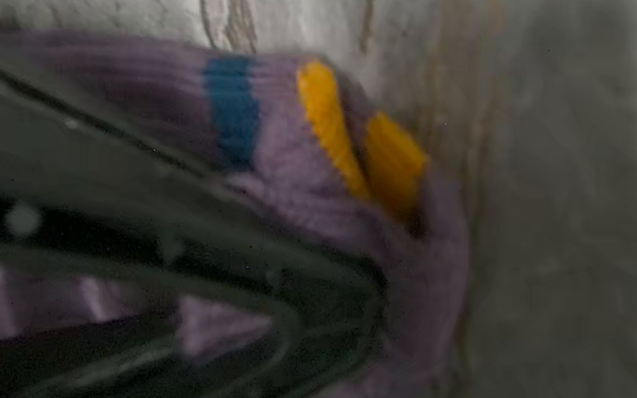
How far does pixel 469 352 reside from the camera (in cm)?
8.1

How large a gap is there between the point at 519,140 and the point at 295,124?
0.097 ft

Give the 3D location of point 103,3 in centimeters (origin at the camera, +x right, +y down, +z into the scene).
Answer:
(-4.1, -3.5, 9.2)

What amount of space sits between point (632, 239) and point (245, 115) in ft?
0.175

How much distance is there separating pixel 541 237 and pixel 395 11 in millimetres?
32

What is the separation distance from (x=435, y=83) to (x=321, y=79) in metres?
0.016

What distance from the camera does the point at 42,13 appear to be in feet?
0.348

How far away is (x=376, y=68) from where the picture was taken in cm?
6.6

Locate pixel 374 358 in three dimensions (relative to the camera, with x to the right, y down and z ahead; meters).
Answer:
(0.008, 0.021, 0.079)

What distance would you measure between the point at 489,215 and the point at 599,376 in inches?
0.93

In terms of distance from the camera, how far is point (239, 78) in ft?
0.252

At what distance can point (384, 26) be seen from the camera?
6.2 cm

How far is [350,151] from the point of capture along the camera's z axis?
7.0 cm

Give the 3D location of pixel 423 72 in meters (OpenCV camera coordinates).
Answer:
(0.013, -0.015, 0.062)

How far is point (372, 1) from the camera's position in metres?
0.061

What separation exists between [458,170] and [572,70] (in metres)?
0.019

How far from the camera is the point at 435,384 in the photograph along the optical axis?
3.47 inches

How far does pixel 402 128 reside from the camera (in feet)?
0.223
